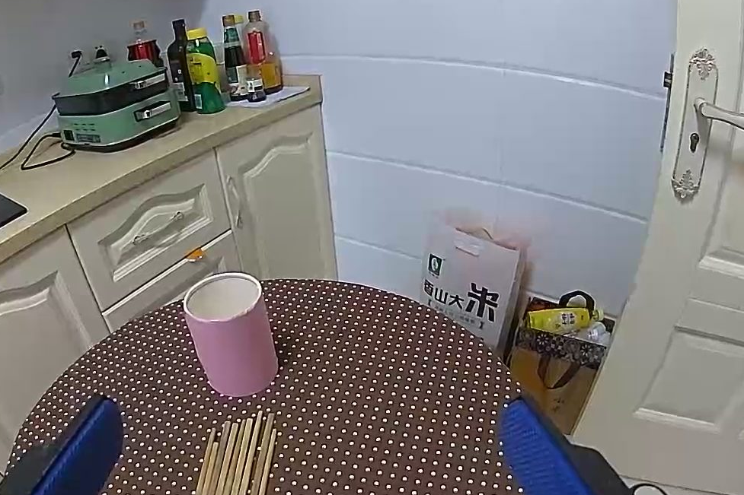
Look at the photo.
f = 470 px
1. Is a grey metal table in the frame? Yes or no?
no
